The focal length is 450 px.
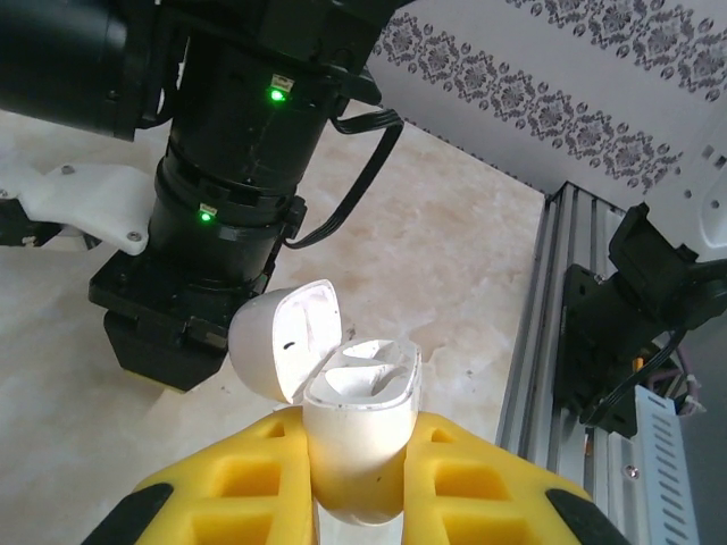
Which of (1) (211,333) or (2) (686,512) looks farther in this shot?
(2) (686,512)

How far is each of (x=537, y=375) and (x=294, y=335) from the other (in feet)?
1.14

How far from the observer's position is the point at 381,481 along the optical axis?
0.08 metres

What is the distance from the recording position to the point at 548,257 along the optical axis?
51.6 centimetres

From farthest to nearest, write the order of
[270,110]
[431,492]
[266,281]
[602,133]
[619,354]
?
[602,133]
[619,354]
[266,281]
[270,110]
[431,492]

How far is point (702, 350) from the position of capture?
485 millimetres

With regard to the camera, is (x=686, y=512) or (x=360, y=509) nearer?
(x=360, y=509)

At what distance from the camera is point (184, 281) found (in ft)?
0.66

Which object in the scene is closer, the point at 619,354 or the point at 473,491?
the point at 473,491

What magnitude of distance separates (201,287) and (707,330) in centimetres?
57.3

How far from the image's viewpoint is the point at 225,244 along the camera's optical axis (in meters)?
0.19

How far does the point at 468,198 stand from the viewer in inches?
21.27

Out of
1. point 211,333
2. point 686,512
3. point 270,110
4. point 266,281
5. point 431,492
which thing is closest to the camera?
point 431,492

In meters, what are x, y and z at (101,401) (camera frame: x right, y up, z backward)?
(-0.147, -0.072, -0.255)

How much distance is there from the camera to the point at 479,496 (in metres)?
0.07

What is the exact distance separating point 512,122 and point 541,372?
0.41m

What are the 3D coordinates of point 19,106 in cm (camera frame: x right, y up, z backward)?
(-10.4, 5.3, -13.7)

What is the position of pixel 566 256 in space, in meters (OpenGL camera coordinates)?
(0.246, 0.024, -0.521)

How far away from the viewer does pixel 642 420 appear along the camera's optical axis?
380 millimetres

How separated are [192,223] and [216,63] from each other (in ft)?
0.21

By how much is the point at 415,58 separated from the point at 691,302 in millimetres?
493

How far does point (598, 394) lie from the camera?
1.195 feet

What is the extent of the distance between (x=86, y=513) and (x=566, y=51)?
2.202 ft
